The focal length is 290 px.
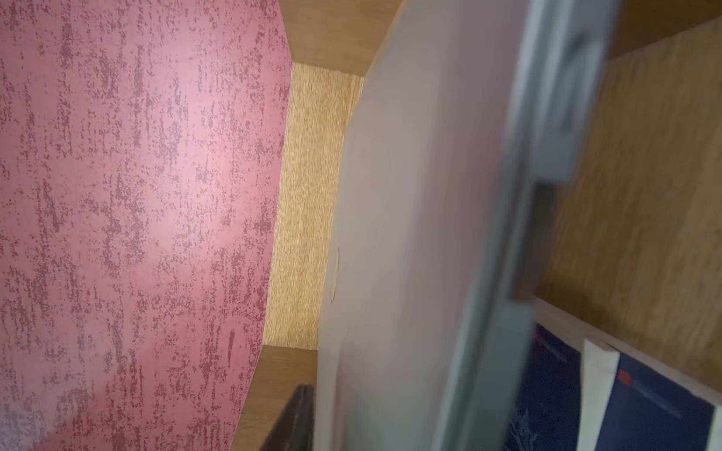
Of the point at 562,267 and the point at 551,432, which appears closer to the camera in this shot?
the point at 551,432

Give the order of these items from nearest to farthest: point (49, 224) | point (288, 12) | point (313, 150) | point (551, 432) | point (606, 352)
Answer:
point (606, 352)
point (551, 432)
point (288, 12)
point (313, 150)
point (49, 224)

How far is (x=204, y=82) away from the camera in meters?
0.371

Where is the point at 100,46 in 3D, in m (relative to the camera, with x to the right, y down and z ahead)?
(-0.313, -0.201, 0.346)

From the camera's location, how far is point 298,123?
0.310 m

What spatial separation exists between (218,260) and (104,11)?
0.308 m

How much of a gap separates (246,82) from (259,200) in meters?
0.143

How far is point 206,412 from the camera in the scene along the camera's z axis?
0.471 meters

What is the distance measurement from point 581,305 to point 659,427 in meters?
0.074

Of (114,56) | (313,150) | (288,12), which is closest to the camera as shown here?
(288,12)

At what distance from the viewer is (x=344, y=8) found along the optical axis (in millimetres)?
196

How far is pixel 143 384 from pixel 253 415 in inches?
13.09

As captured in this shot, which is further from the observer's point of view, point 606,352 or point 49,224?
point 49,224

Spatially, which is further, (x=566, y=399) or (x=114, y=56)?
(x=114, y=56)

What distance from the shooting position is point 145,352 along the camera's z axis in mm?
432

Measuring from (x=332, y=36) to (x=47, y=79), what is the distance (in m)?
0.371

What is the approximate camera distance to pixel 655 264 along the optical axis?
0.551ft

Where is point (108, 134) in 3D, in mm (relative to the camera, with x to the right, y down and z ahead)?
(-321, -107, 364)

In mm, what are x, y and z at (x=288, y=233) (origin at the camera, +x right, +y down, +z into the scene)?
(-82, 8, 325)

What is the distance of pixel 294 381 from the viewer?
286mm

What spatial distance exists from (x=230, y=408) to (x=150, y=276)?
0.795 feet

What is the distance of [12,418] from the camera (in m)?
0.429

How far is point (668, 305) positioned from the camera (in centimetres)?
15.9
